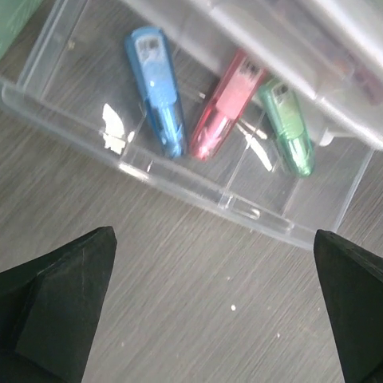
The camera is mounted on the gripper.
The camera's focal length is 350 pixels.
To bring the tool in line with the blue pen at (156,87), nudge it left.
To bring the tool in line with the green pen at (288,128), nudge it right.
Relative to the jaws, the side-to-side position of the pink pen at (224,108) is 0.7 cm right.
